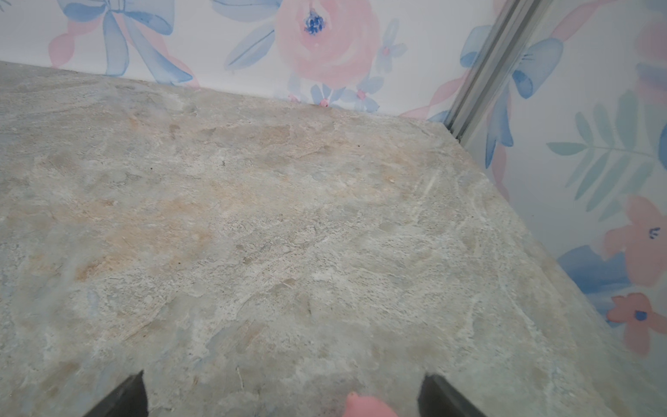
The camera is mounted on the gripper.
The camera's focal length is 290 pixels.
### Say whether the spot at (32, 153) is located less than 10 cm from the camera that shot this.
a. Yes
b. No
b. No

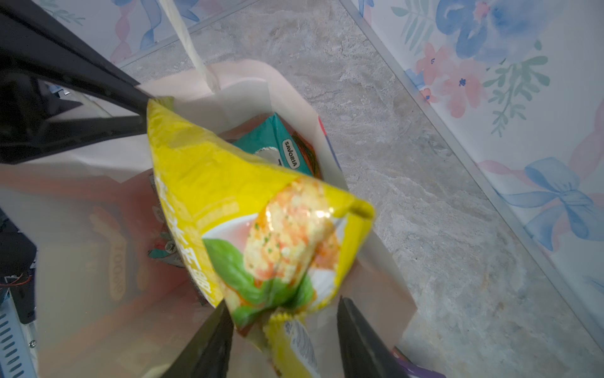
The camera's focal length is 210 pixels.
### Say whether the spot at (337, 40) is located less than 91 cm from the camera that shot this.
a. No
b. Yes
b. Yes

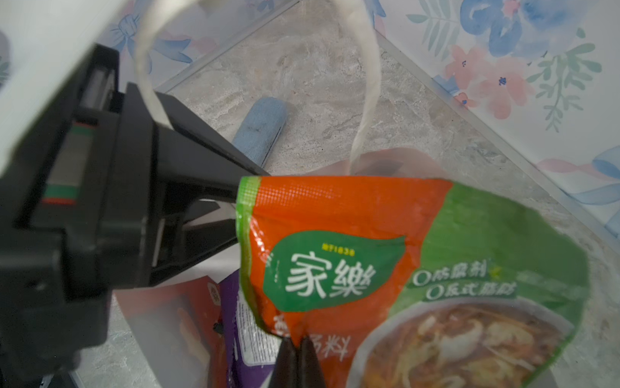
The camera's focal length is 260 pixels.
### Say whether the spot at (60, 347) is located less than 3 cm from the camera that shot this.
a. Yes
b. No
b. No

